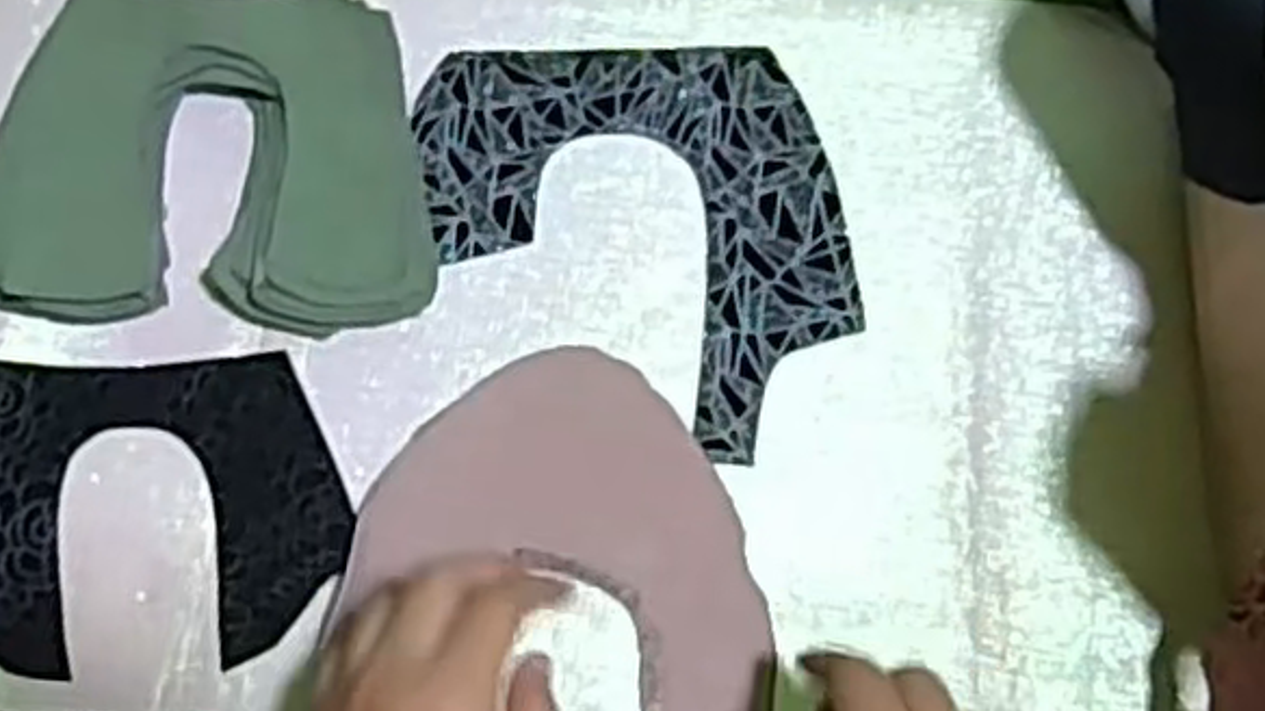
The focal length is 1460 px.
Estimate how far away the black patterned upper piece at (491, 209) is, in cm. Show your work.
Endpoints: (439, 259), (854, 259)
Actual span ≈ 16.6 cm
Apparent span = 854 - 439 = 415 px
Depth = focal length * actual span / apparent span = 1460 * 16.6 / 415 = 58.4 cm
